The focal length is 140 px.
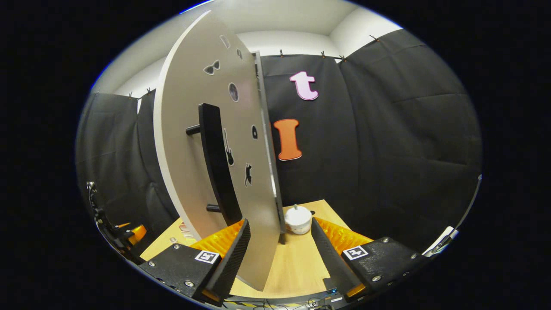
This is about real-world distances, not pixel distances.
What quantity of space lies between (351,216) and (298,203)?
591mm

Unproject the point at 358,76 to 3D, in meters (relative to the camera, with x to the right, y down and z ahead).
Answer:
(0.726, -0.823, 0.864)

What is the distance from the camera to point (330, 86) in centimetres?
102.3

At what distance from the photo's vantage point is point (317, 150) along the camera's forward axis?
107.8 cm

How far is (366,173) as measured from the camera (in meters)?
0.961

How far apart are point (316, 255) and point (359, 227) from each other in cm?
80.8

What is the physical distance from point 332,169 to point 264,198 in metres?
0.850

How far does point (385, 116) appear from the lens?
0.731 meters

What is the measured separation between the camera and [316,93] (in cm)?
102.8

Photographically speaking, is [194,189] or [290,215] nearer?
[194,189]

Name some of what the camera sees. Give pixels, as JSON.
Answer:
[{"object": "dark bar handle", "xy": [217, 168]}]

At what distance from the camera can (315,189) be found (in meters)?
1.114

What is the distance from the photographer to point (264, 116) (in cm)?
47.9

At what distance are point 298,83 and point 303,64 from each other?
10.71 inches

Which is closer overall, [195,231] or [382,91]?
[195,231]

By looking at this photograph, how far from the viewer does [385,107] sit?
71.3cm

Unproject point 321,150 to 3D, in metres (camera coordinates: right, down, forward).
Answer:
(0.364, -0.066, 1.077)

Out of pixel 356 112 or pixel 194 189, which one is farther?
pixel 356 112
